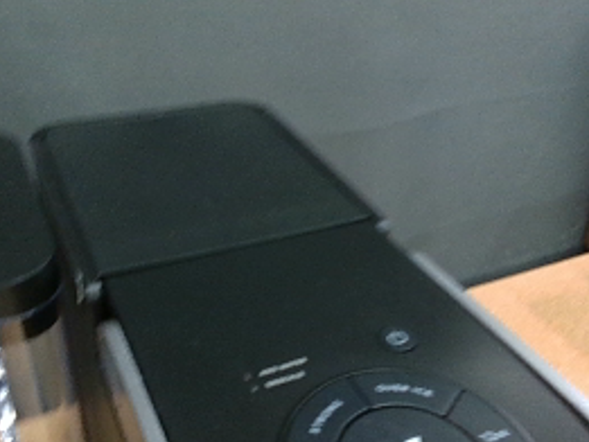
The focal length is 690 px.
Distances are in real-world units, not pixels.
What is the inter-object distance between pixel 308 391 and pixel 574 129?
628mm

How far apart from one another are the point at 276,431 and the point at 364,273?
0.077m

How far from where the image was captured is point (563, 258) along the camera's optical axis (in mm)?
823

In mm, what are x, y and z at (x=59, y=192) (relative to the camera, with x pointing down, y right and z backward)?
(-11, -93, -276)

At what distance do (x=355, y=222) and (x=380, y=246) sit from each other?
18mm

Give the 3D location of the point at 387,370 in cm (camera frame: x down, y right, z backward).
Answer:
(4.4, 2.7, -20.2)

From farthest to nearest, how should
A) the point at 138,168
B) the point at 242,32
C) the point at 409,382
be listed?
the point at 242,32 > the point at 138,168 > the point at 409,382

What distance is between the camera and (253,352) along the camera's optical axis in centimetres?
20.6

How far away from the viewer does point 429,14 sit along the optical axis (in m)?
0.593

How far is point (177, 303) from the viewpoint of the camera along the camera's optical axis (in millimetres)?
224

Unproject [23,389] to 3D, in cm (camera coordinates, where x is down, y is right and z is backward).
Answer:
(6.1, -9.9, -25.2)

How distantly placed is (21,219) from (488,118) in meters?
0.518

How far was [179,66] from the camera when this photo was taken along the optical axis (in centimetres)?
50.7

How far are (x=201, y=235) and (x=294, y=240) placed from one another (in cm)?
3.5

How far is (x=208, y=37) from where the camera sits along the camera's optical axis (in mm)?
512

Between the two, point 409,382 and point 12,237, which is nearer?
point 409,382

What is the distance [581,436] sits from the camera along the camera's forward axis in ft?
0.615

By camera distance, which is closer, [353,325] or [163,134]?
[353,325]

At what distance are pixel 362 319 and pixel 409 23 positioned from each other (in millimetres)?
422

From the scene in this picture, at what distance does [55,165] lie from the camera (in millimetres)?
293

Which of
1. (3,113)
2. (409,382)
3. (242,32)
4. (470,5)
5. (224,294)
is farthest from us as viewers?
(470,5)

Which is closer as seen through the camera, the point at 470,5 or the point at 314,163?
the point at 314,163

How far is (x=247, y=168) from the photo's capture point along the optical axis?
0.303 meters
